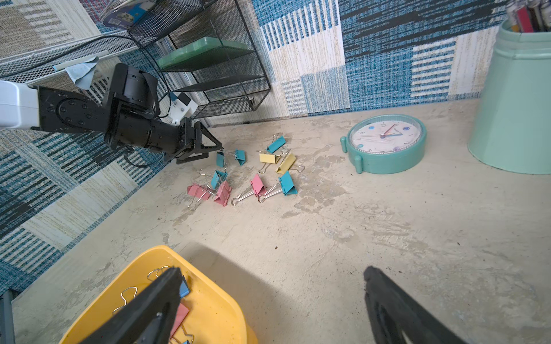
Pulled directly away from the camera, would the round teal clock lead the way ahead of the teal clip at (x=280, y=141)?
no

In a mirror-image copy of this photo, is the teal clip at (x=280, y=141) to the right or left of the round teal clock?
right

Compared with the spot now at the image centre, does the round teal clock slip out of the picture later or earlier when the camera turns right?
later

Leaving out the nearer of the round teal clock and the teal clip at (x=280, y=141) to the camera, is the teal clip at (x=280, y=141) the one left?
yes

